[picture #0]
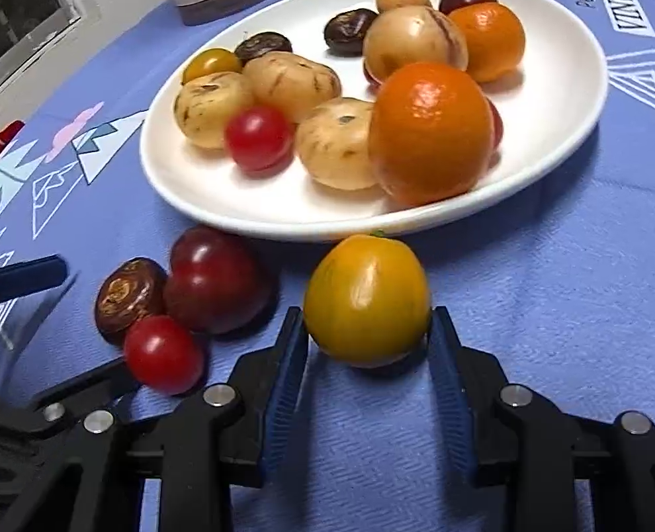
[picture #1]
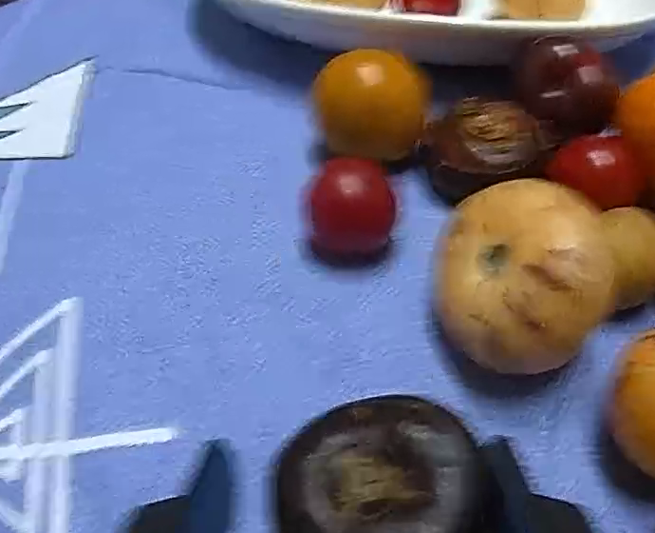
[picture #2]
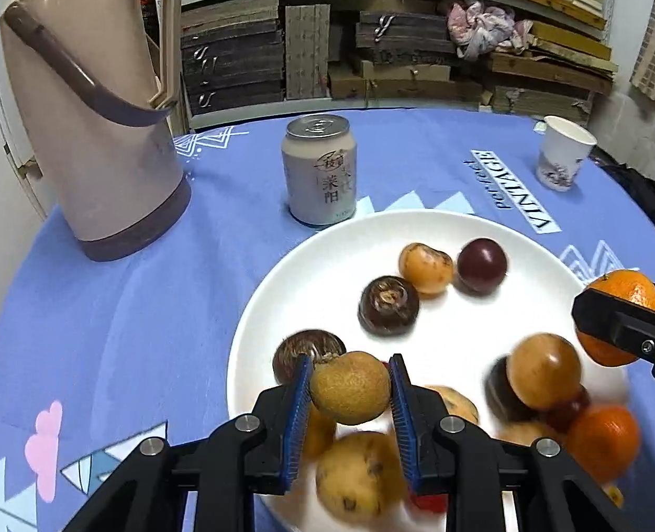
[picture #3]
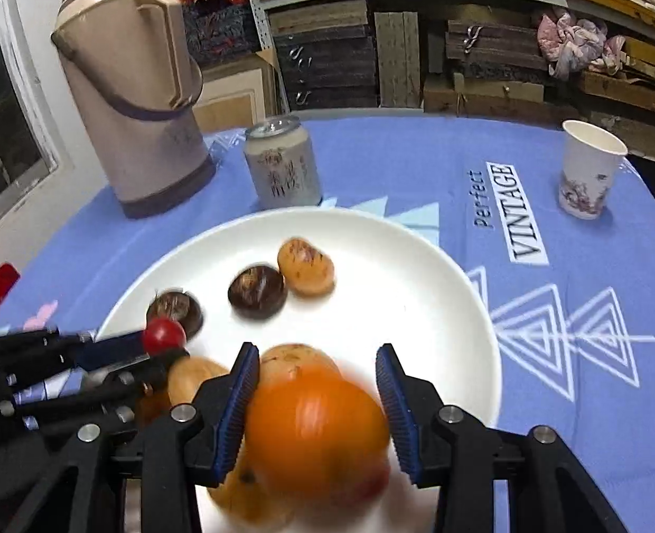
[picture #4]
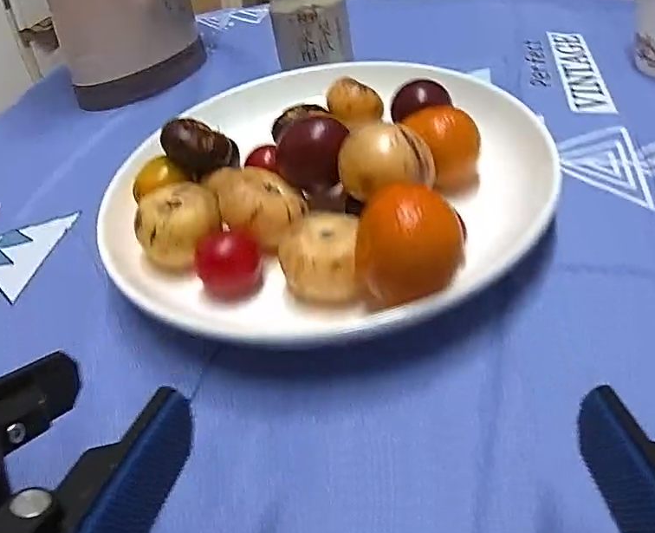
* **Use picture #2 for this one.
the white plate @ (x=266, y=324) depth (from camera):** 19.5 cm
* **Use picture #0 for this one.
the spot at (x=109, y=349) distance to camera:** 17.3 cm
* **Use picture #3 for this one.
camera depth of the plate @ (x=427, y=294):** 20.1 cm
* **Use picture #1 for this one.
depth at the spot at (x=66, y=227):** 18.6 cm
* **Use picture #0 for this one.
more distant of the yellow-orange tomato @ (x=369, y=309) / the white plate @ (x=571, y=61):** The white plate
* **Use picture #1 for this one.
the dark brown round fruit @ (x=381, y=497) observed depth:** 9.8 cm
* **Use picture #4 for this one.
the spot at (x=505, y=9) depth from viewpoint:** 53.1 cm
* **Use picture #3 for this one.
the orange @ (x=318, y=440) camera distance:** 8.5 cm
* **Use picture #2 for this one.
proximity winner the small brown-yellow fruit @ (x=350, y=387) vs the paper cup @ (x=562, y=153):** The small brown-yellow fruit
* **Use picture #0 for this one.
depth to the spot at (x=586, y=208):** 14.3 cm
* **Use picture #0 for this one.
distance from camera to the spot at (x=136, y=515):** 6.6 cm
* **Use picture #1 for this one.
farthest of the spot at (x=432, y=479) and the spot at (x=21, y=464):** The spot at (x=21, y=464)
